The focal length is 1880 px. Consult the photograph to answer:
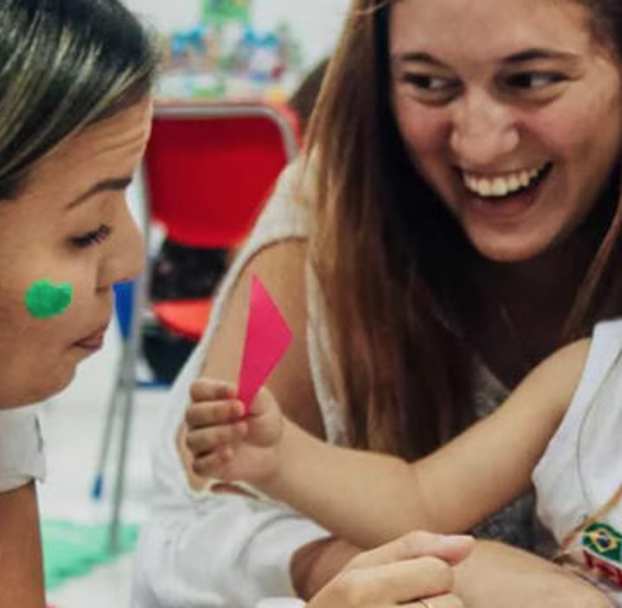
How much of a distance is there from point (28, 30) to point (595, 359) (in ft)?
1.91

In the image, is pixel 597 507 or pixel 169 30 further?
pixel 169 30

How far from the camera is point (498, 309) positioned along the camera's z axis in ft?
5.62

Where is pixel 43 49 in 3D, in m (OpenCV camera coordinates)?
(-0.15, -0.14, 1.06)

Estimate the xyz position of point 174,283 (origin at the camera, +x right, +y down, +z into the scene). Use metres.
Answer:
(-0.32, -0.05, 4.47)

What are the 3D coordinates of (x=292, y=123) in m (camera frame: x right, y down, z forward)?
(-0.04, -0.37, 3.82)

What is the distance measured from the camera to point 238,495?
165 cm

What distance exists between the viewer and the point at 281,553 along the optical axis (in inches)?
60.3

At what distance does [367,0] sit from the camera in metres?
1.61

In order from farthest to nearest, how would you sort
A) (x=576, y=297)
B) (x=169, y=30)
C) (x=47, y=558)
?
(x=169, y=30)
(x=47, y=558)
(x=576, y=297)

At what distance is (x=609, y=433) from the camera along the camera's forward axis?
4.66ft

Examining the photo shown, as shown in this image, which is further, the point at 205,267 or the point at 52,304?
the point at 205,267

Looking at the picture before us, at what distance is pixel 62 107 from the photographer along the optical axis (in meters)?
1.06

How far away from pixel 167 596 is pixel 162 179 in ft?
8.17

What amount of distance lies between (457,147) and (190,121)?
2433 millimetres

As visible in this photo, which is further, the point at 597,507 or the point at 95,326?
the point at 597,507

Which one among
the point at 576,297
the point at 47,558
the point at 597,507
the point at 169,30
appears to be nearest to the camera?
the point at 597,507

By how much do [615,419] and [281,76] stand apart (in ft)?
15.5

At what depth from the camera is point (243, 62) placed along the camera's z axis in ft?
20.0

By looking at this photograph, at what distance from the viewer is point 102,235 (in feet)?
3.61

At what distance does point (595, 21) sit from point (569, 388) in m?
0.32

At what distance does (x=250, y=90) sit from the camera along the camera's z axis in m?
6.02

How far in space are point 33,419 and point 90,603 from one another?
2.14 metres
